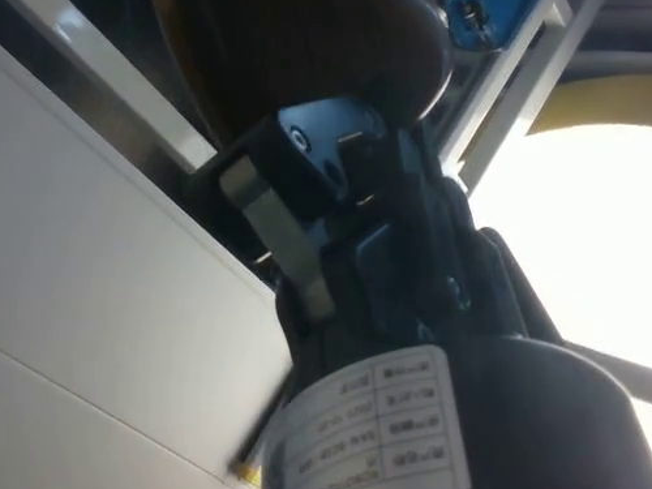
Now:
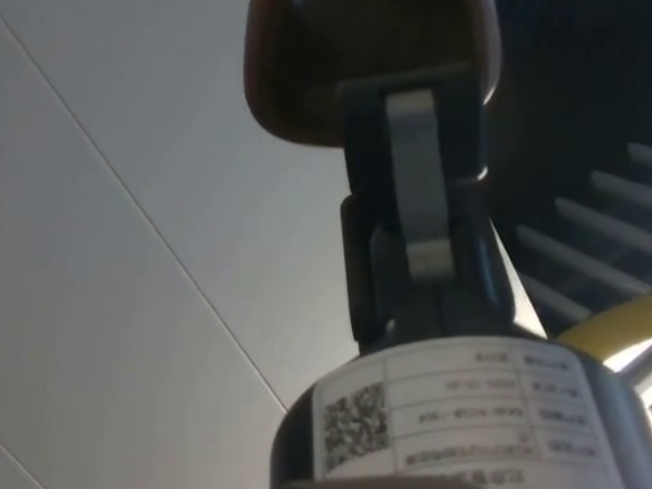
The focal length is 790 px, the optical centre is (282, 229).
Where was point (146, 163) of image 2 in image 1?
out of view
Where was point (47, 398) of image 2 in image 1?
out of view
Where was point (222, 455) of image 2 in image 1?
[26, 453]
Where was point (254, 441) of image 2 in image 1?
[54, 428]
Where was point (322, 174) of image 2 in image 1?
[29, 164]
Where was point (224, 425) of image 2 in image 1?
[18, 426]
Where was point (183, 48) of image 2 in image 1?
out of view
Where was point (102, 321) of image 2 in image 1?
out of view
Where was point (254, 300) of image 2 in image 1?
[4, 302]
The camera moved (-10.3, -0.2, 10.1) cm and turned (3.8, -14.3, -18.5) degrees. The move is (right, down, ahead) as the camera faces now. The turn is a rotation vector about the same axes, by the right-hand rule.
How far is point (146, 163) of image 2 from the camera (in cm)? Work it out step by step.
In image 1: out of view, so can't triangulate
Depth: about 108.2 cm
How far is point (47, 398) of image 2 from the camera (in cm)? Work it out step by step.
In image 1: out of view, so can't triangulate
Depth: about 111.9 cm
